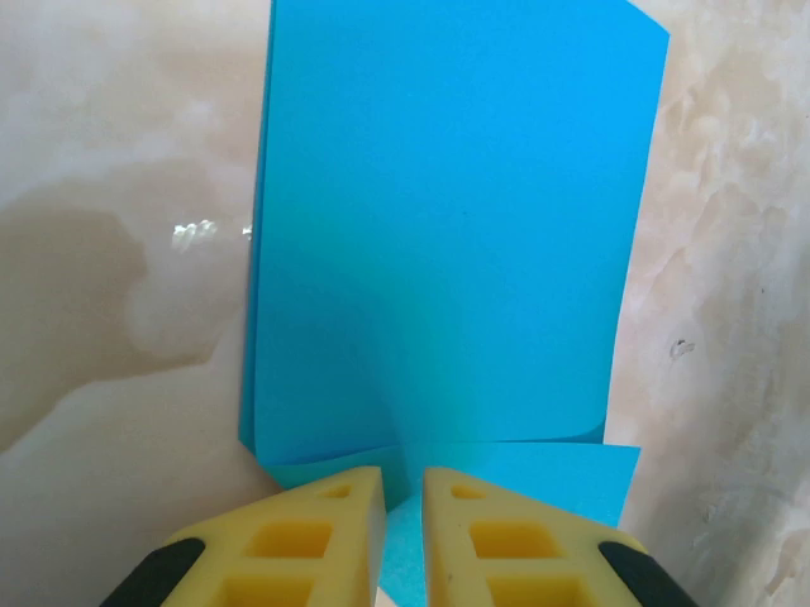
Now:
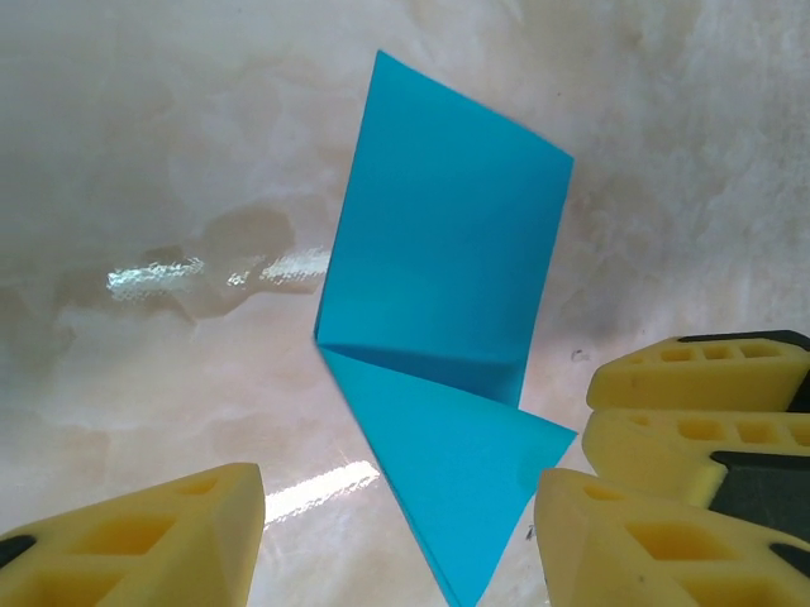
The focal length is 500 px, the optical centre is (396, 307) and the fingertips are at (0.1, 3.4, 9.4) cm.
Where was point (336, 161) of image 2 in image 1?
[216, 81]
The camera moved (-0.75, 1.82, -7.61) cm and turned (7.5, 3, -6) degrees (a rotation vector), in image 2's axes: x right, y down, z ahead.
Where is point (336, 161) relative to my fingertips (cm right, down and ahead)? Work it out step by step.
Same point in image 1: (216, 81)
Lens distortion: small
Corrected for the turn = (216, 81) rotated by (-7.5, -3, 6) degrees = (217, 134)
Parallax in x = 217 − 336 = -119 px
Pixels from centre = 217 − 396 = -179 px
Depth = (focal length × move right − pixels from centre × move ahead) / parallax = (500 × (-0.75) − (-179) × (-7.61)) / (-119) = (-375 − 1362.19) / (-119) = -1737.19 / (-119) = 14.6 cm
Right of the camera = (x − centre x) × depth / focal length = (336 − 396) × 14.6 / 500 = -1.8 cm
Down from the camera = (y − centre y) × depth / focal length = (161 − 307) × 14.6 / 500 = -4.3 cm
Offset = (right, down, depth) − fingertips = (-1.8, -4.3, 14.6) − (0.1, 3.4, 9.4) = (-1.9, -7.7, 5.2) cm
Would closing now pinch that exact spot? no
